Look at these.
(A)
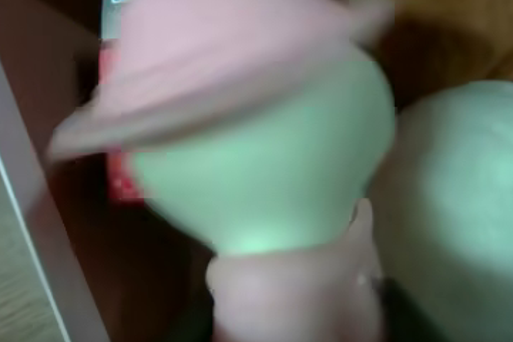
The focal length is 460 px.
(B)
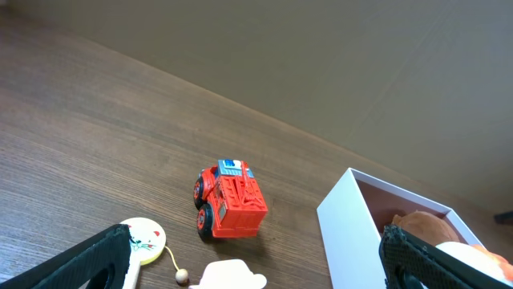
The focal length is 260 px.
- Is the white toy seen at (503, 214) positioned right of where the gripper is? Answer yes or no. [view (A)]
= yes
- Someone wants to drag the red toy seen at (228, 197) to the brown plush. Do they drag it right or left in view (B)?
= right
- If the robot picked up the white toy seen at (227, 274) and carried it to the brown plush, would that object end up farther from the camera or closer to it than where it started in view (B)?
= farther
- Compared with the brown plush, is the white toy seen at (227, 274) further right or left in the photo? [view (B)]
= left
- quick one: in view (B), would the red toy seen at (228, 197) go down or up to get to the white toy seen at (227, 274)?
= down
